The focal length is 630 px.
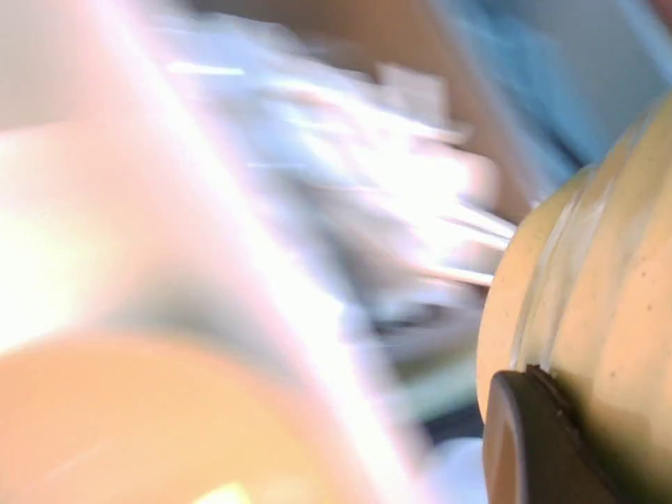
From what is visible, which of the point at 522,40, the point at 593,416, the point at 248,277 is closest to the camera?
the point at 593,416

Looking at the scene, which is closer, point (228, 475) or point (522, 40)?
point (228, 475)

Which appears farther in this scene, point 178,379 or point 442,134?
point 442,134

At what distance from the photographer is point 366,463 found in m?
0.32

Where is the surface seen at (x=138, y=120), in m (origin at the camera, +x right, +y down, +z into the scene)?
(-0.136, -0.090, 0.433)

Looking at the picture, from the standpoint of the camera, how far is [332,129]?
0.46 m

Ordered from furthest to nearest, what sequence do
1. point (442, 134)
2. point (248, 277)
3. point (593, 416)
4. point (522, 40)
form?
point (522, 40), point (442, 134), point (248, 277), point (593, 416)

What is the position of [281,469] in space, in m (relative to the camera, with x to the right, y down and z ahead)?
(-0.028, 0.111, 0.321)

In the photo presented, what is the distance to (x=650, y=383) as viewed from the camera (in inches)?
3.22

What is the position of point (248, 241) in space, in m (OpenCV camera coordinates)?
(-0.051, -0.006, 0.365)

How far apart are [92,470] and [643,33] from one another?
61.6 cm

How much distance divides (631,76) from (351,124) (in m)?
0.35

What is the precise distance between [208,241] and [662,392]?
351 millimetres

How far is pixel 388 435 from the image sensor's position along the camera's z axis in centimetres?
31.7

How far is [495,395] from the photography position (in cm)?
11.4

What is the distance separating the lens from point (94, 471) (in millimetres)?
298

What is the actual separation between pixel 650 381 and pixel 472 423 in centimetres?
40.1

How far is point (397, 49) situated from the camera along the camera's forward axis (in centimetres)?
55.1

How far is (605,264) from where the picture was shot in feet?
0.32

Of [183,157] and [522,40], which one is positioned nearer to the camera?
[183,157]

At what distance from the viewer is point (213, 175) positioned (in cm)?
37.7

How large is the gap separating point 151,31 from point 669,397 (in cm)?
36.6

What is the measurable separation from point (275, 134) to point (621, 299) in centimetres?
38.1
